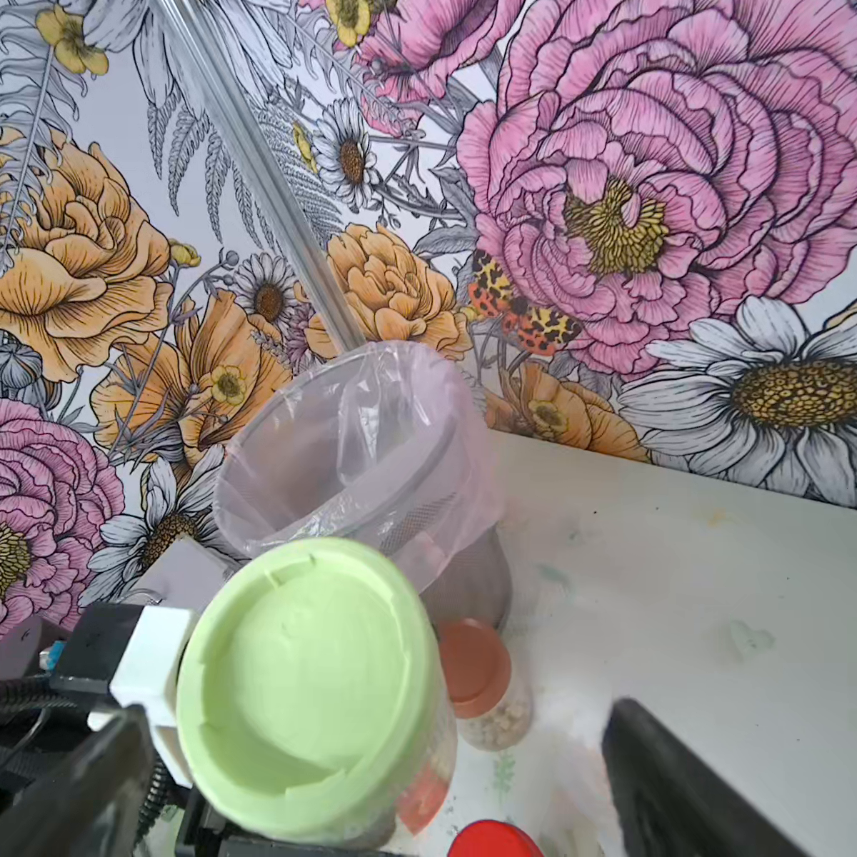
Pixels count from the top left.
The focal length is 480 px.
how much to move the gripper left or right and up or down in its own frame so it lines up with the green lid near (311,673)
Left by 2.2 centimeters / down by 3.9 centimeters.
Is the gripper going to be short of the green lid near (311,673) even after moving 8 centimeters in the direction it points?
No.
